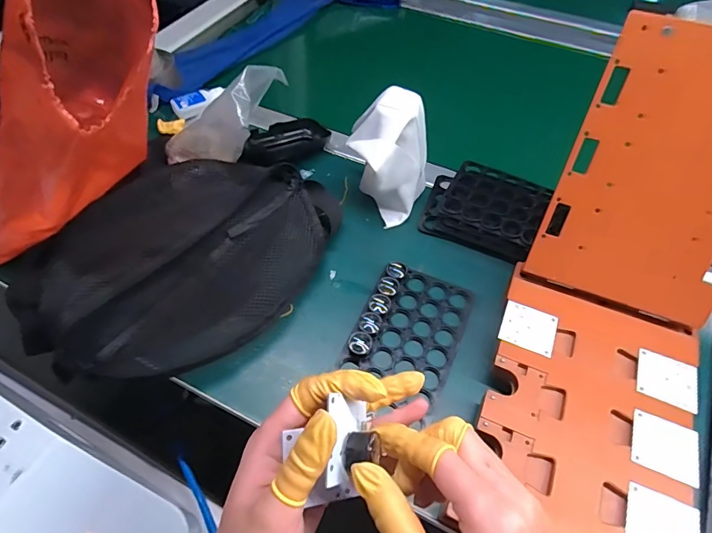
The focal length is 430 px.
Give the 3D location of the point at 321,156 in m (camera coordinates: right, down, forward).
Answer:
(-0.047, -0.150, 0.587)

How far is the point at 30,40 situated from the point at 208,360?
28.6 centimetres

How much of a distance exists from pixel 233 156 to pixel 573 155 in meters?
0.370

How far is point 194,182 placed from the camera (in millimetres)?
484

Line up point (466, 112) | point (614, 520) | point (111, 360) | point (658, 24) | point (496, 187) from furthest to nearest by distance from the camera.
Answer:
point (466, 112), point (496, 187), point (111, 360), point (658, 24), point (614, 520)

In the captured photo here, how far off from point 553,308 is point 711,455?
170 mm

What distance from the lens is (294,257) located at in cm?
46.3

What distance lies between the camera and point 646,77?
35.7 centimetres

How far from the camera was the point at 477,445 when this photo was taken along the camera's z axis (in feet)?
0.749

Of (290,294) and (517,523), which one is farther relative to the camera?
(290,294)

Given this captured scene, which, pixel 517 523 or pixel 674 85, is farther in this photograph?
pixel 674 85

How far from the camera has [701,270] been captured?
14.78 inches

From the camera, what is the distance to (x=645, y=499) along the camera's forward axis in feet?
1.036

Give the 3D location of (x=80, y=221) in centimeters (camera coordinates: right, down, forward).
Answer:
(-28.2, -4.6, 44.1)

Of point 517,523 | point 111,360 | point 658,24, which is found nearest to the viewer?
point 517,523

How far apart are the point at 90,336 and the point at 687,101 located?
0.560 meters

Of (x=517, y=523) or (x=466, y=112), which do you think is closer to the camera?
(x=517, y=523)

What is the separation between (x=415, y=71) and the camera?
94.5cm

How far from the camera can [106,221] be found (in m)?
0.437

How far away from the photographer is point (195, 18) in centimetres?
79.5

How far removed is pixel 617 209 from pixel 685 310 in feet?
0.357

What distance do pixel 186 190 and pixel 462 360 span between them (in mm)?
344

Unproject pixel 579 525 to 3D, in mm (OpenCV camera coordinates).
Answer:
(160, 187, 310)
